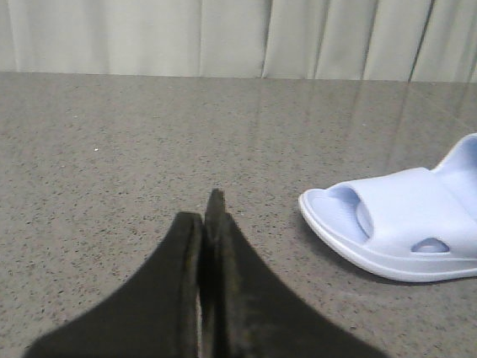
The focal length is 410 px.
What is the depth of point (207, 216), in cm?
11.2
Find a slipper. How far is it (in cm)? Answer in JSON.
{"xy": [404, 225], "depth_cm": 33.5}
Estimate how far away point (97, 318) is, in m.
0.07
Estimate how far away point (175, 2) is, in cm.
69.3
